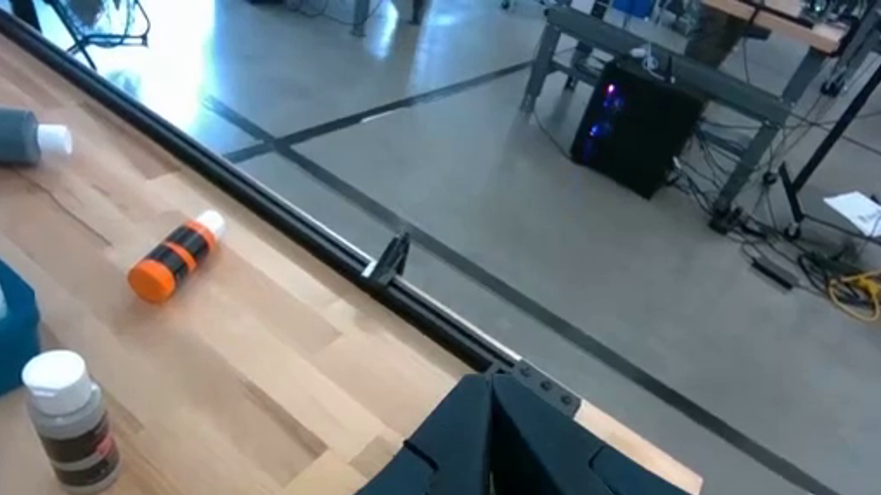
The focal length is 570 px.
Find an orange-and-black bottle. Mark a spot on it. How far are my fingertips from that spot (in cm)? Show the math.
Where the fingertips would meet: pixel (502, 401), depth ≈ 10.9 cm
Orange-and-black bottle: pixel (163, 269), depth ≈ 44.1 cm
Forward = object depth − fingertip depth = 44.1 − 10.9 = 33.2 cm
Right of the fingertips ≈ -23.4 cm
Down from the fingertips ≈ -4.7 cm
Total distance = √(forward² + right² + down²) = √(33.2² + (-23.4)² + (-4.7)²) = 40.9 cm
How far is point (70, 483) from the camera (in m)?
0.32
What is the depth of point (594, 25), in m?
2.75
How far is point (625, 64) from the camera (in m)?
2.54
